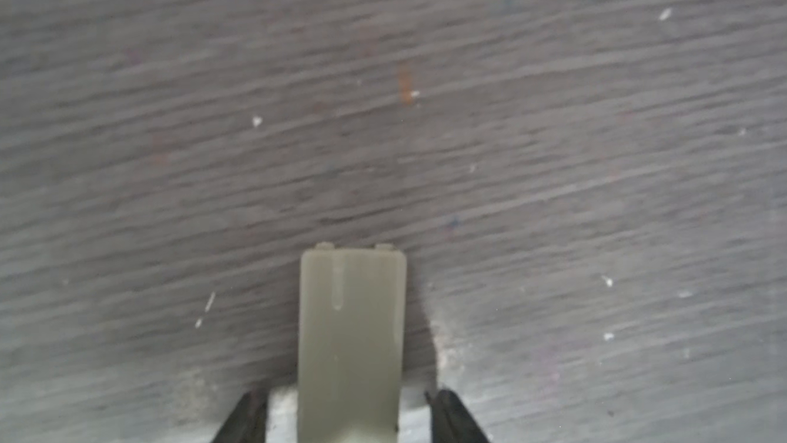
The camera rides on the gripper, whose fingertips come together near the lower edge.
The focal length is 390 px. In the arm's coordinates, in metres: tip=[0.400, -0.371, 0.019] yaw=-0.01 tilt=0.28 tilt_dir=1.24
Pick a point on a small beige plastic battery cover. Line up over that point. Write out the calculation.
Small beige plastic battery cover: pixel (350, 378)
Spot straight below the gripper: (341, 418)
Offset right in the image ≈ 0.001 m
Offset up in the image ≈ 0.013 m
Image right, in the arm's axes = (cos(yaw), sin(yaw)) = (cos(-0.01), sin(-0.01)) = (1.000, -0.010)
Image up, in the arm's axes = (-sin(yaw), cos(yaw)) = (0.010, 1.000)
Move = offset right × image right + offset up × image up = 0.001 × (1.000, -0.010) + 0.013 × (0.010, 1.000) = (0.001, 0.013) m
Target = tip + move = (0.400, -0.371) + (0.001, 0.013) = (0.401, -0.358) m
Distance to move = √(0.001² + 0.013²) = 0.013 m
Already lined up (within 0.02 m)? 0.013 < 0.02, so yes
